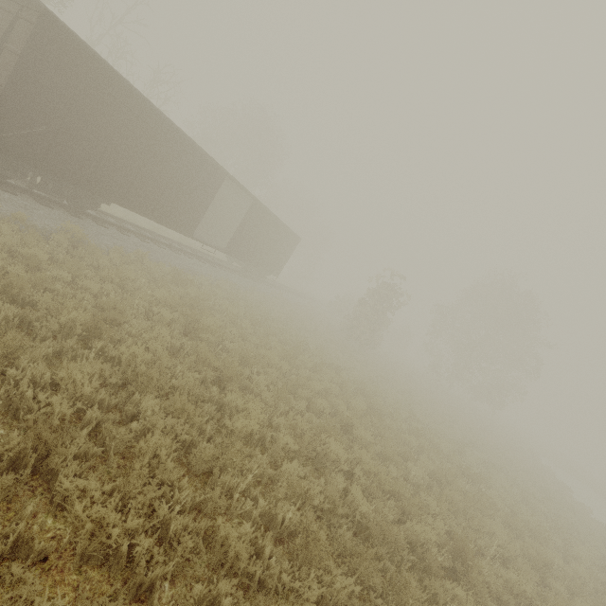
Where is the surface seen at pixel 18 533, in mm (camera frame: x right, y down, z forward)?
(-2487, 2015, 2648)

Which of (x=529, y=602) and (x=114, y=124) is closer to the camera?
(x=529, y=602)

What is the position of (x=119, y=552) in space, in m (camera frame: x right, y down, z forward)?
(-1.77, 2.41, 2.93)

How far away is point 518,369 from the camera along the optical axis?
104 ft

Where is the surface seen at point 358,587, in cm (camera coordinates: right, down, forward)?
(69, 357, 380)

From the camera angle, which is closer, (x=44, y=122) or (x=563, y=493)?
(x=44, y=122)

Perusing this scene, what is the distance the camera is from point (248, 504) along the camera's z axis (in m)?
4.21

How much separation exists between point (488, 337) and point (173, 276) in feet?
101

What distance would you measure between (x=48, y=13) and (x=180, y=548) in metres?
11.6

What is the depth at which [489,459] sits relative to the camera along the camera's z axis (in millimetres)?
15734

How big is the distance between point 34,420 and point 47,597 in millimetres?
1992

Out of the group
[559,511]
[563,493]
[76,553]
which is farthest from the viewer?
[563,493]

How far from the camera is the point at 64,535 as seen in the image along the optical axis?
9.96 feet

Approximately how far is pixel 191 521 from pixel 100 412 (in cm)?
223

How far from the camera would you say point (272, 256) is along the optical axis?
22.4 meters

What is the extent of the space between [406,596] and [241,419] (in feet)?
11.2

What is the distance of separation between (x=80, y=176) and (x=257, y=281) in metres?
15.1

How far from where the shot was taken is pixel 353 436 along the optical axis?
29.1ft

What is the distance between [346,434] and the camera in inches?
352

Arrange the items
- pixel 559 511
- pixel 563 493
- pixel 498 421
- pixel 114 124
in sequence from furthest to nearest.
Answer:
1. pixel 498 421
2. pixel 563 493
3. pixel 559 511
4. pixel 114 124

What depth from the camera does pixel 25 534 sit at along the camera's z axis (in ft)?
9.41

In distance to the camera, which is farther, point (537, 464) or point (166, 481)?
point (537, 464)

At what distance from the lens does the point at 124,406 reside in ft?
16.6
